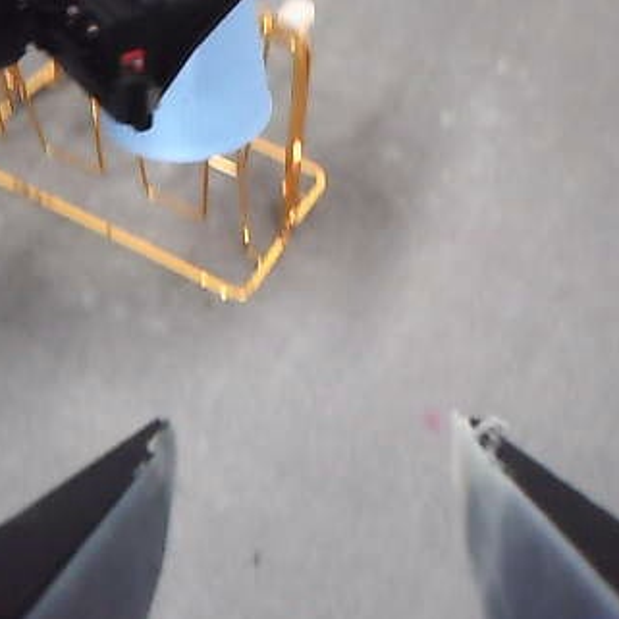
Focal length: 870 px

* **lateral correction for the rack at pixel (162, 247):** Left.
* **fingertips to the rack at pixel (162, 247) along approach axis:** 41.8 cm.
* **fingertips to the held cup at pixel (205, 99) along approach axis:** 29.2 cm.
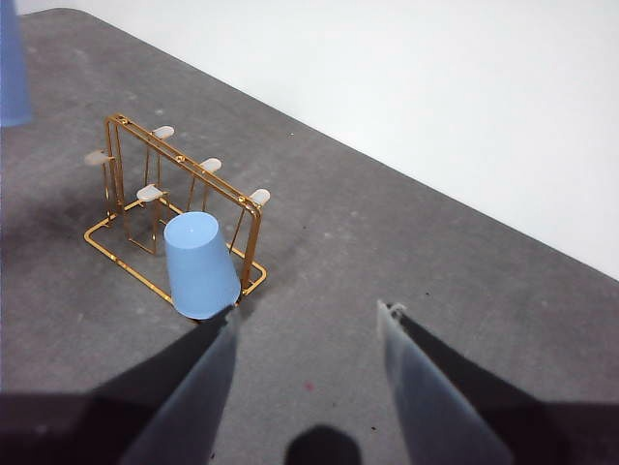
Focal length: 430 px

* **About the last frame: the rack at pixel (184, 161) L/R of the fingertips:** Left.
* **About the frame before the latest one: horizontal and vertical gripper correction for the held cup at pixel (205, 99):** 5.8 cm to the left / 0.1 cm up.
